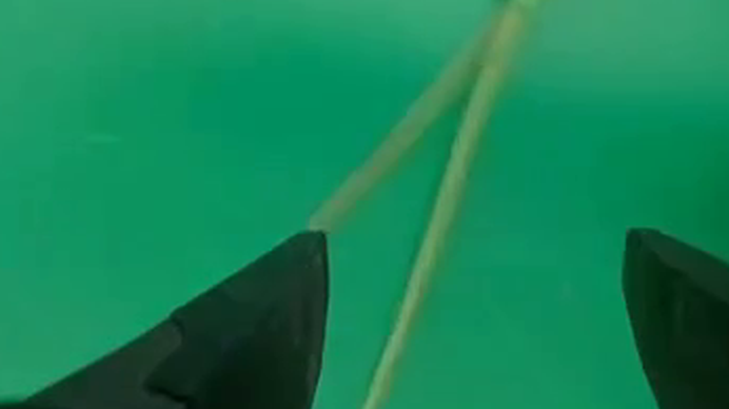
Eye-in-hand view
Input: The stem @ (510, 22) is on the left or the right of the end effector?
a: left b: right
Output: b
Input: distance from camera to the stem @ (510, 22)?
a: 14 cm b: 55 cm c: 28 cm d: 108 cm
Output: c
